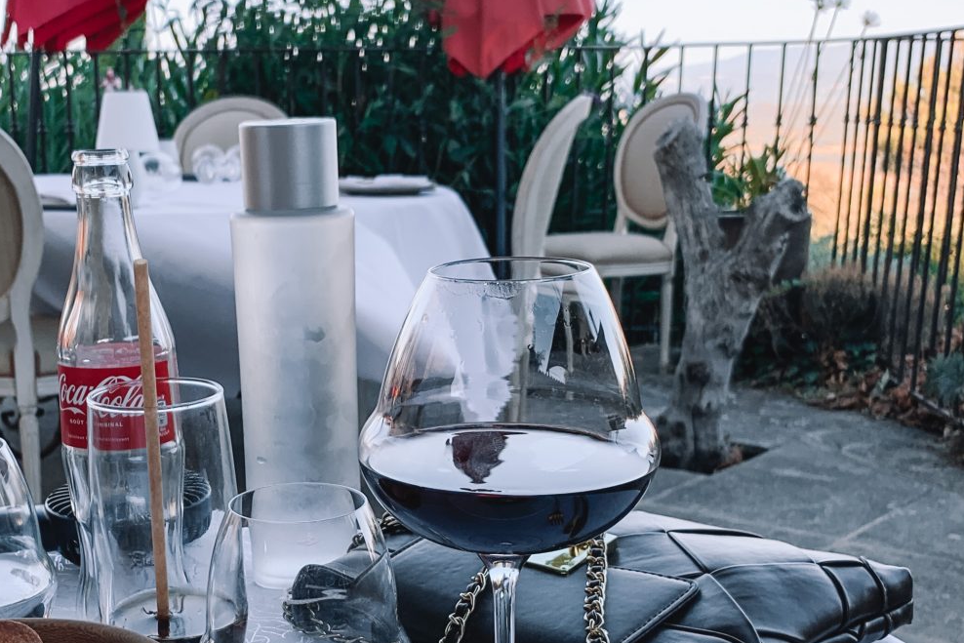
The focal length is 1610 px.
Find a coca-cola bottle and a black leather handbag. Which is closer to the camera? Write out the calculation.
Coca-cola bottle: at (101, 340), depth ≈ 86.2 cm
Black leather handbag: at (659, 621), depth ≈ 69.6 cm
Comparison: 69.6 < 86.2
Closer to the camera: black leather handbag
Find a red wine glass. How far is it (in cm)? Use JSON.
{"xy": [506, 473], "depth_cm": 60.6}
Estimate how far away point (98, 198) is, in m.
0.837
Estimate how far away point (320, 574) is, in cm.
64.2
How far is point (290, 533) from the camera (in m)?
0.618
